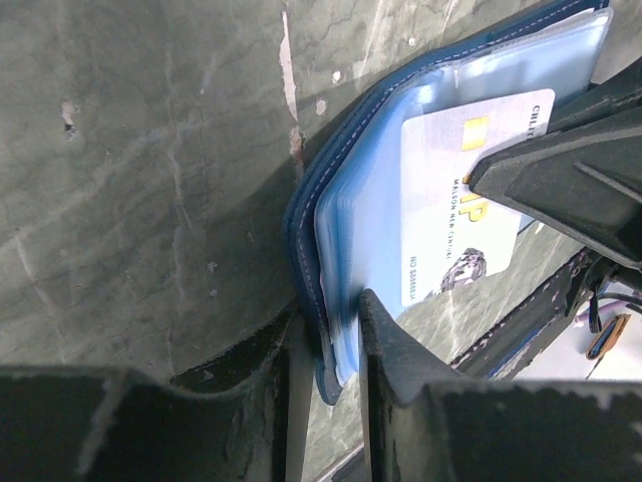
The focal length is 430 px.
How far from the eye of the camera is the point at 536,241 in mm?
272

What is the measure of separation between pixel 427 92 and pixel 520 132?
1.55 inches

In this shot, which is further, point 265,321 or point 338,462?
point 338,462

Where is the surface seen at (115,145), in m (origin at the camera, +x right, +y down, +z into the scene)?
(-0.041, -0.019, 0.091)

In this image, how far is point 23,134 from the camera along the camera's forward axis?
80 millimetres

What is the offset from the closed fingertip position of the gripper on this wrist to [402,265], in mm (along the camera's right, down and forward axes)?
(26, -9, 13)

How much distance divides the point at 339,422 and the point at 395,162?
142 mm

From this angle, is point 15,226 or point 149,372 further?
point 149,372

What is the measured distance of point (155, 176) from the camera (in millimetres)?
99

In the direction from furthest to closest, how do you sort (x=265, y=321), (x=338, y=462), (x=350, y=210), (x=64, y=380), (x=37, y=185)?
(x=338, y=462) → (x=265, y=321) → (x=350, y=210) → (x=37, y=185) → (x=64, y=380)

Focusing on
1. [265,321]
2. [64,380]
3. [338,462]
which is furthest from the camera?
[338,462]

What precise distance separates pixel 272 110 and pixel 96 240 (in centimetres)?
5.0

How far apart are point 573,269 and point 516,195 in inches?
10.28

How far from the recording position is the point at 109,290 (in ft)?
0.345

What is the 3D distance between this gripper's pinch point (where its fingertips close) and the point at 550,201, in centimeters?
8.6

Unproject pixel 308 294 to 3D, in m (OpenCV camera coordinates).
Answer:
(-0.003, 0.016, 0.126)

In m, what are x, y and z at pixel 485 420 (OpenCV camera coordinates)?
(0.012, 0.013, 0.031)

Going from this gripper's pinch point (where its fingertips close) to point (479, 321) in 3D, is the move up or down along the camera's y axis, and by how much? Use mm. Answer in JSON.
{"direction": "down", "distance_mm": 34}

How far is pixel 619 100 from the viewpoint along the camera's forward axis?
0.141 m

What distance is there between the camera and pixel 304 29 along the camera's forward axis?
104 mm

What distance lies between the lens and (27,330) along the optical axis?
98 millimetres

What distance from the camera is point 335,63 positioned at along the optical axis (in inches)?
4.46

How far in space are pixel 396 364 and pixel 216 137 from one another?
6.5 centimetres

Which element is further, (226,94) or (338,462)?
(338,462)

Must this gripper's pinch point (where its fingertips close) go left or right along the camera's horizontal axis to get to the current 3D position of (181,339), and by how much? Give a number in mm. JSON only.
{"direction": "left", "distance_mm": 45}

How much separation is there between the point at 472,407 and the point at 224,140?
0.290 feet

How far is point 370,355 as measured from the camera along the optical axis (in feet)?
0.287
